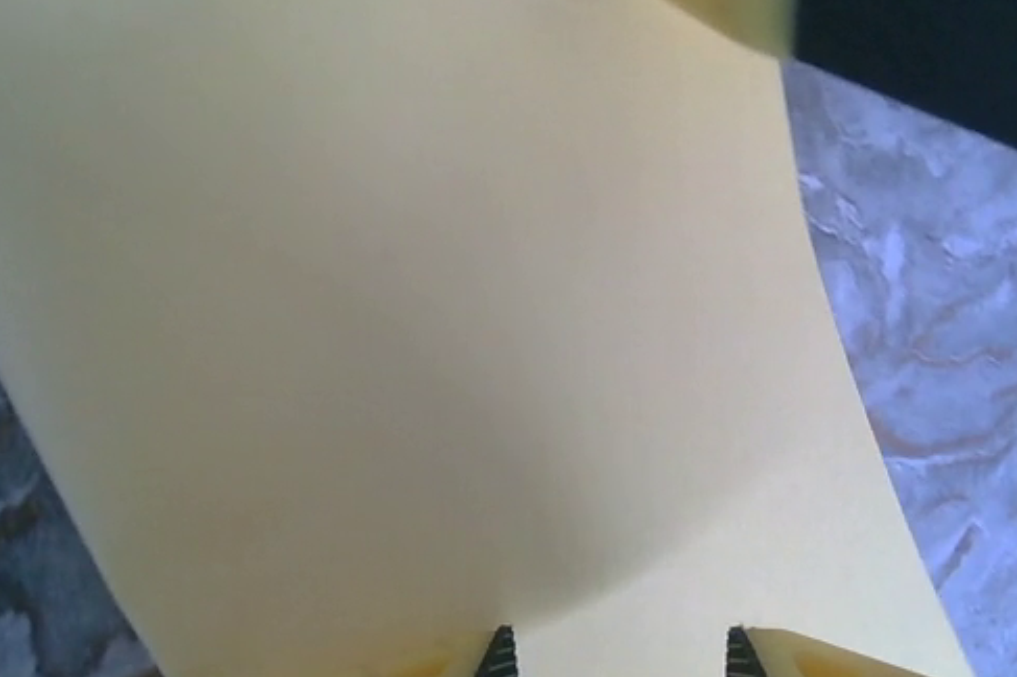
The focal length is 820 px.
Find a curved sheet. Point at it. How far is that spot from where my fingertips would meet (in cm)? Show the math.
Where the fingertips would meet: at (621, 673), depth ~ 9.3 cm
Curved sheet: at (414, 281), depth ~ 8.6 cm
Ahead = object depth - fingertip depth = 8.6 - 9.3 = -0.7 cm
Right of the fingertips ~ -2.2 cm
Down from the fingertips ~ -4.4 cm
Total distance = sqrt(ahead**2 + right**2 + down**2) = sqrt((-0.7)**2 + (-2.2)**2 + (-4.4)**2) = 5.0 cm
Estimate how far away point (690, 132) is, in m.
0.103
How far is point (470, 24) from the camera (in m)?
0.084
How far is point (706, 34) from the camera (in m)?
0.101
